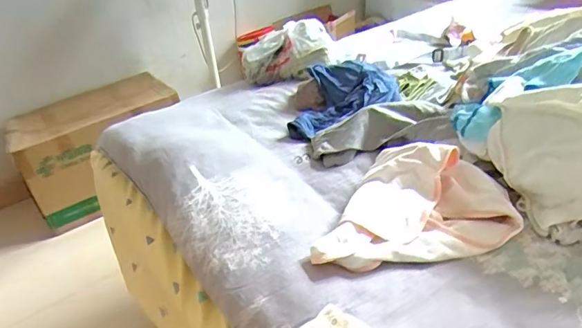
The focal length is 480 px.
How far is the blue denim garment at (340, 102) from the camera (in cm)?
96.8
